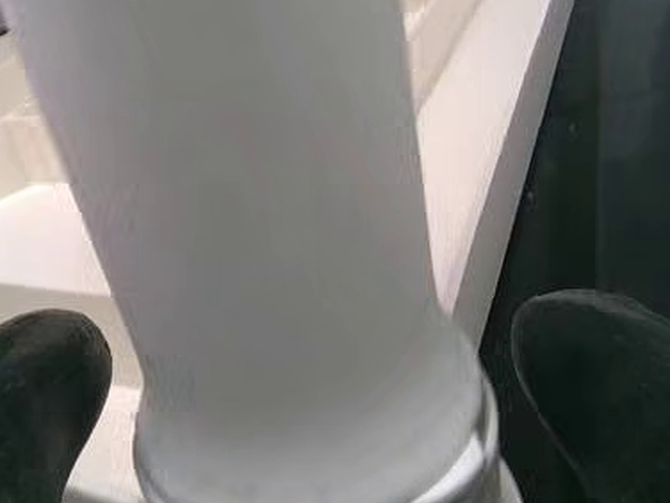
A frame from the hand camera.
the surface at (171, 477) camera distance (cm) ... 7.9
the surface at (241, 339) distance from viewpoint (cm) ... 6.8
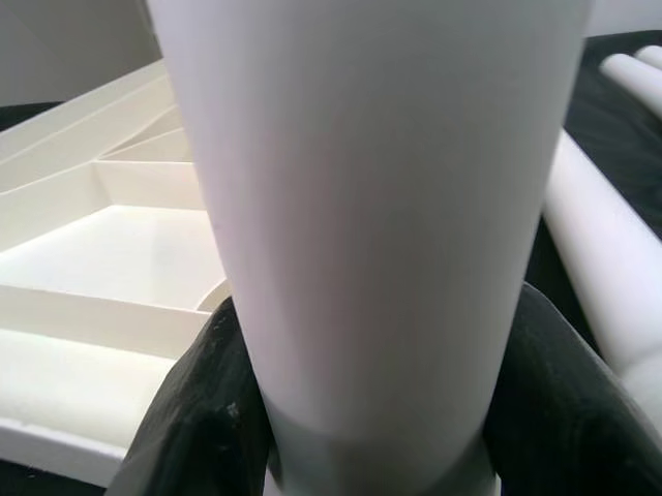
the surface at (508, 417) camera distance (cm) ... 6.1
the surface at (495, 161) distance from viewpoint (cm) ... 5.0
